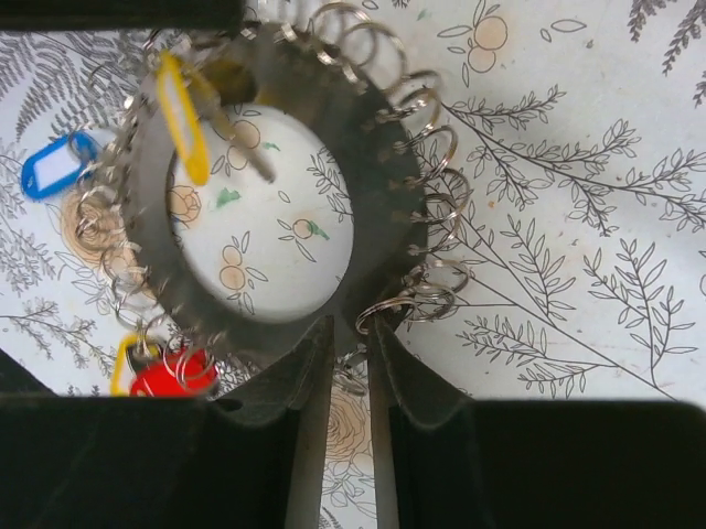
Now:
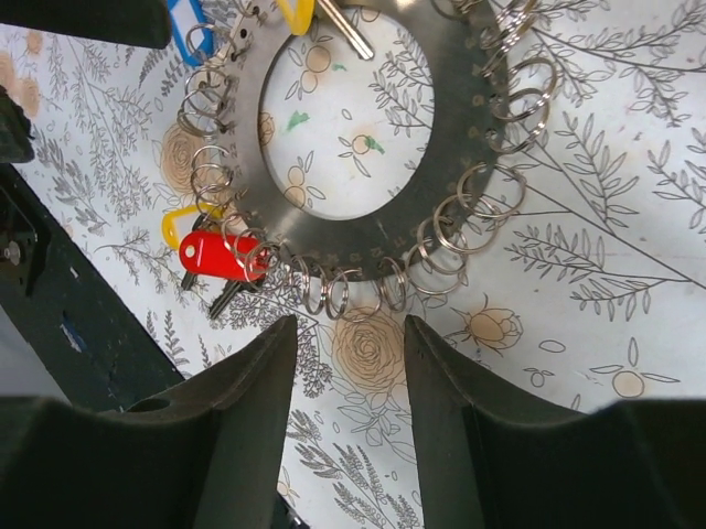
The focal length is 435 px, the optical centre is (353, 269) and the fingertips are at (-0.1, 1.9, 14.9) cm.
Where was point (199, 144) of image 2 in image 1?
[108, 214]
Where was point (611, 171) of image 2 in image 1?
[552, 271]
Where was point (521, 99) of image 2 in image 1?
[466, 199]
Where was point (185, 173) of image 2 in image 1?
[95, 244]
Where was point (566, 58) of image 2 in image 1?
[509, 164]
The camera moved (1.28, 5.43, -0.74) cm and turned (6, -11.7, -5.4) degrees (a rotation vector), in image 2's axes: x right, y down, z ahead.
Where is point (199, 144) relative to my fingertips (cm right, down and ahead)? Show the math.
Match in image 1: (108, 214)
Lens distortion: small
Without the rotation = (108, 214) rotated by (-6, 11.7, 5.4) degrees = (219, 246)
Shift in y = 246 - 144 = 102 px
Pixels from centre = 246 - 269 = -23 px
Depth = (focal length * move down - pixels from centre * move ahead) / shift = (435 * 5.43 - (-23) * (-0.74)) / 102 = (2362.05 - 17.02) / 102 = 2345.03 / 102 = 23.0 cm
Right of the camera = (x - centre x) * depth / focal length = (199 - 353) * 23.0 / 435 = -8.1 cm
Down from the camera = (y - centre y) * depth / focal length = (144 - 269) * 23.0 / 435 = -6.6 cm
Offset = (right, down, depth) - fingertips = (-8.1, -6.6, 23.0) - (-0.1, 1.9, 14.9) = (-8.0, -8.5, 8.1) cm
Would the fingertips close on that exact spot? no
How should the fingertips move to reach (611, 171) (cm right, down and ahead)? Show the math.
Match in image 1: (552, 271)
Lens distortion: small
Without the rotation = (552, 271) rotated by (-6, 11.7, 5.4) degrees = (671, 346)
Shift in y = 346 - 171 = 175 px
Pixels from centre = 346 - 269 = 77 px
Depth = (focal length * move down - pixels from centre * move ahead) / shift = (435 * 5.43 - 77 * (-0.74)) / 175 = (2362.05 - (-56.98)) / 175 = 2419.03 / 175 = 13.8 cm
Right of the camera = (x - centre x) * depth / focal length = (611 - 353) * 13.8 / 435 = 8.2 cm
Down from the camera = (y - centre y) * depth / focal length = (171 - 269) * 13.8 / 435 = -3.1 cm
Offset = (right, down, depth) - fingertips = (8.2, -3.1, 13.8) - (-0.1, 1.9, 14.9) = (8.3, -5.0, -1.1) cm
Would the fingertips close on that exact spot? no
